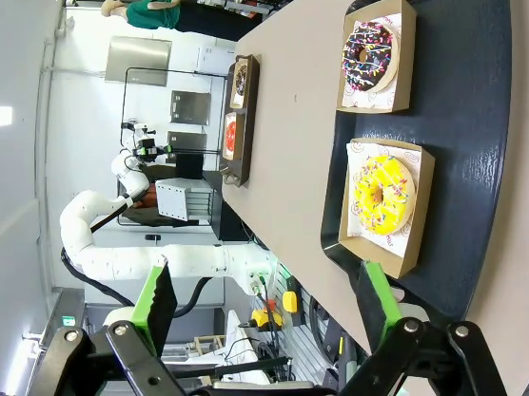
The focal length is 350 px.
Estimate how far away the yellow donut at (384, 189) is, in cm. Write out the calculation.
Physical size ≈ 9.0 cm
Edges: (385, 156), (385, 234)
Size in pixels = 234 − 156 = 78 px
Depth = focal length × physical size ÷ size in pixels = 350 × 9.0 ÷ 78 = 40.4 cm
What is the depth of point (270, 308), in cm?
107.9
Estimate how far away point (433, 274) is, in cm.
33.3
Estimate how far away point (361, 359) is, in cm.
62.5
